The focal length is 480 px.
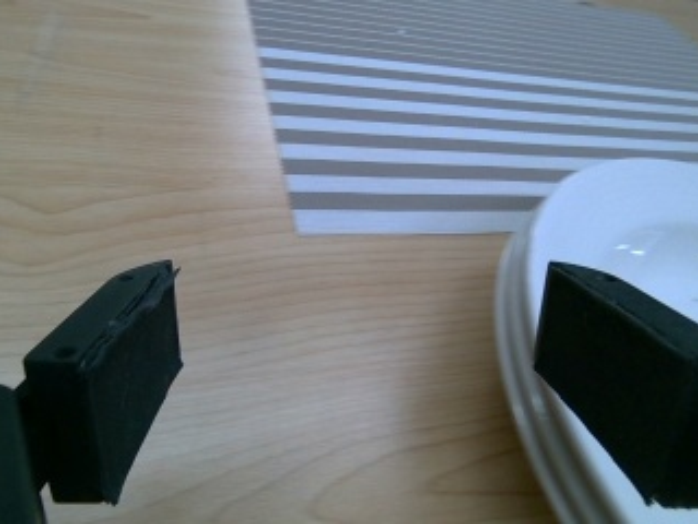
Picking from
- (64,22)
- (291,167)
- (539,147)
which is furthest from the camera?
(539,147)

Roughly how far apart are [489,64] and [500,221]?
16.5 centimetres

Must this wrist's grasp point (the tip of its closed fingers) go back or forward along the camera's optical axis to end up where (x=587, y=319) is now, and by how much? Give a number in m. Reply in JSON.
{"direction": "back", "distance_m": 0.027}

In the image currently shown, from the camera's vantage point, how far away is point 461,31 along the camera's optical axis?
37.4 cm

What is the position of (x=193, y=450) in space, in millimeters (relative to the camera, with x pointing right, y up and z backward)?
(-47, -57, -140)

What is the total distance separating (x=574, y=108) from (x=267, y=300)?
280mm

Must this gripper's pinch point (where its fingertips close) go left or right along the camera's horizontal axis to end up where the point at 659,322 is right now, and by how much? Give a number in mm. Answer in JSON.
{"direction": "right", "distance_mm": 46}

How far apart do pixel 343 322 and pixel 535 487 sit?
0.09 meters

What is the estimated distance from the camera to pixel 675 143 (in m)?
0.35

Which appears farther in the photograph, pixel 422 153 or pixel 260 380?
pixel 422 153

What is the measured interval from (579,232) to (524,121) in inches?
6.17

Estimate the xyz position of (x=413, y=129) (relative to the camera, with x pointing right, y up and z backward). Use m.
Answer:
(0.036, 0.075, -0.273)

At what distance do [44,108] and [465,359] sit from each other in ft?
0.70

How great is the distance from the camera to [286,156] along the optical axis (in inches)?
9.07

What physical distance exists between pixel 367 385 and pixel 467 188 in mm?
130

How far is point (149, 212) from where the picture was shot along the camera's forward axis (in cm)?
18.8

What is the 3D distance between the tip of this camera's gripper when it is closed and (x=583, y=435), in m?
0.07

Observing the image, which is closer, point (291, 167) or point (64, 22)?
point (291, 167)

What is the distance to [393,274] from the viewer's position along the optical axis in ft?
0.67

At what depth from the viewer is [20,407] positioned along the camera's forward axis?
0.195ft

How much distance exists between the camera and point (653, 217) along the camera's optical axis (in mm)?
203

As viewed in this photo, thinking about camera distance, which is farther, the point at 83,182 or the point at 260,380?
the point at 83,182

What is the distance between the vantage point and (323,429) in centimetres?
15.5

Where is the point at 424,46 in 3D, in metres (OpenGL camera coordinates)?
(0.053, 0.154, -0.342)

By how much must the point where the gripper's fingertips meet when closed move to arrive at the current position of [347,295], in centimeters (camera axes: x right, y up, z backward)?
(-0.2, -0.6, -7.6)

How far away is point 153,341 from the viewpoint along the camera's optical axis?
0.08 metres

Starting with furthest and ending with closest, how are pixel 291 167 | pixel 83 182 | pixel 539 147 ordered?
1. pixel 539 147
2. pixel 291 167
3. pixel 83 182
